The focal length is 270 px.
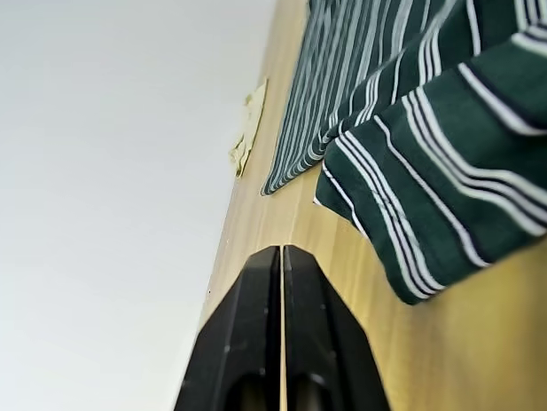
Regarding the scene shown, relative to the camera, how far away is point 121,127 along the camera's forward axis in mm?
625

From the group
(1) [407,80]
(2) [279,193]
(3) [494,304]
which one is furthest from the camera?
(2) [279,193]

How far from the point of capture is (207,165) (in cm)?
68.1

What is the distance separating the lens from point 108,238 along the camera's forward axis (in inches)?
23.05

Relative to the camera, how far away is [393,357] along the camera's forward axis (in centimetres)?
11.7

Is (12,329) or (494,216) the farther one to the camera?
(12,329)

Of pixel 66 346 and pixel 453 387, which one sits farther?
pixel 66 346

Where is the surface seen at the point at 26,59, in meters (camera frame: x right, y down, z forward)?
(-0.518, -0.306, 0.570)

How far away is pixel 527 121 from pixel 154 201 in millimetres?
657

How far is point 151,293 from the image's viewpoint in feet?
1.975

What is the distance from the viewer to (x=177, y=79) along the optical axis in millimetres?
683

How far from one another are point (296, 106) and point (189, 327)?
539mm

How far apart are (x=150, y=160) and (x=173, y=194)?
95 mm

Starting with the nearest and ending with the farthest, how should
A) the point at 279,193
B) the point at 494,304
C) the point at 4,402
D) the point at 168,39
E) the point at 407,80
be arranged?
the point at 494,304
the point at 407,80
the point at 279,193
the point at 4,402
the point at 168,39

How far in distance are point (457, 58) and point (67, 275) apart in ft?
2.265

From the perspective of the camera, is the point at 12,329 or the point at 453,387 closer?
the point at 453,387

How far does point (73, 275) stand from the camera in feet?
1.802

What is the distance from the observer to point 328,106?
25.1 cm

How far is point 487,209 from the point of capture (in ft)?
0.298

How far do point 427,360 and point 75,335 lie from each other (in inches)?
26.14

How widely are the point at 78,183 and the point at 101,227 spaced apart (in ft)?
0.344

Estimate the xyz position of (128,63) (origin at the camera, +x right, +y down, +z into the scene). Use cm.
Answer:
(-33.8, -33.1, 64.9)

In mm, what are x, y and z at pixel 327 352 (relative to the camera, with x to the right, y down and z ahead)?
(11, 30, 54)
